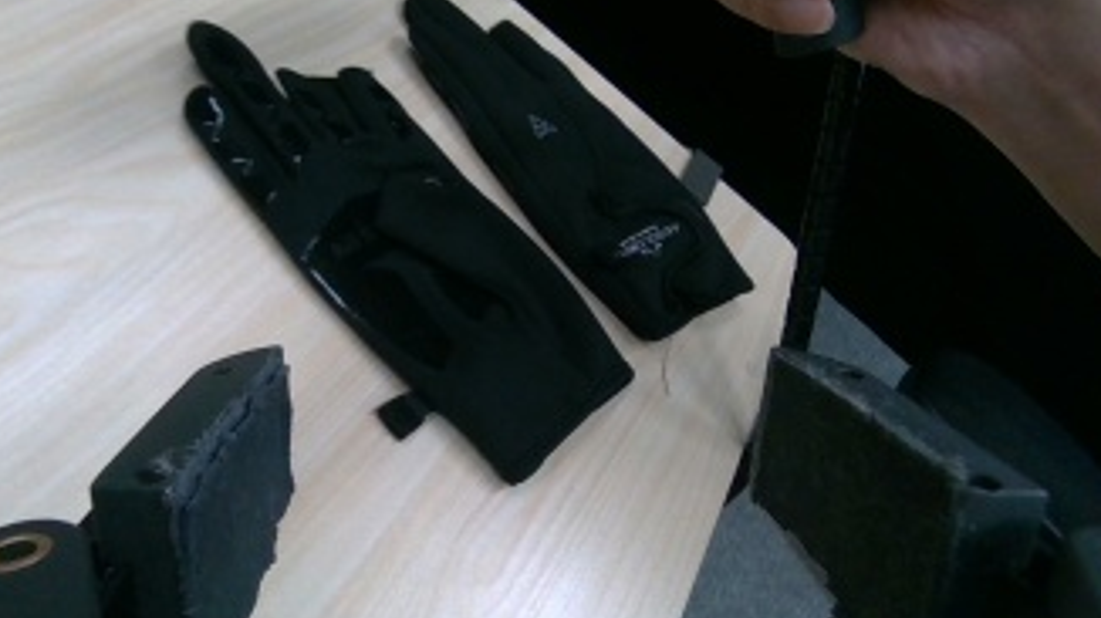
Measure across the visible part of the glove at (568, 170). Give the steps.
Real span ≈ 21.0 cm
Opposite edges: (406, 8), (707, 309)
Apparent span = √((707 − 406)² + (309 − 8)²) = 426 px
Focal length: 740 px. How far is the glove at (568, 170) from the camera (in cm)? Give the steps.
Distance = focal length × real span / apparent span = 740 × 21.0 / 426 = 36.5 cm
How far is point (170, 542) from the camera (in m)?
0.062
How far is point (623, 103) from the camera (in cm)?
42.2
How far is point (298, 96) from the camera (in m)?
0.295
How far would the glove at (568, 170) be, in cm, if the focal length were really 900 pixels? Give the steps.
Distance = focal length × real span / apparent span = 900 × 21.0 / 426 = 44.4 cm
